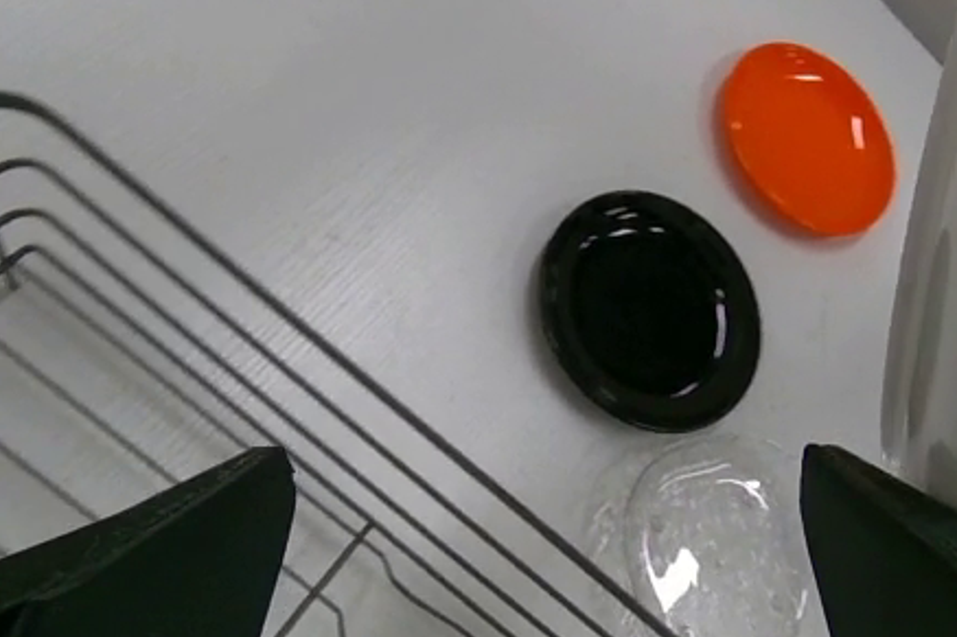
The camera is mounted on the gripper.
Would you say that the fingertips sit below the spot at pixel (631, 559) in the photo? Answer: No.
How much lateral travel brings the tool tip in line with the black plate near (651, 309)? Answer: With respect to the gripper tips, the lateral displacement of the black plate near (651, 309) is 5.3 cm to the right.
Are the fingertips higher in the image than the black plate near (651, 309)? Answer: No.
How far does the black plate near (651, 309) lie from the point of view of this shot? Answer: Along the camera's viewing axis, the black plate near (651, 309) is 51.1 cm out.
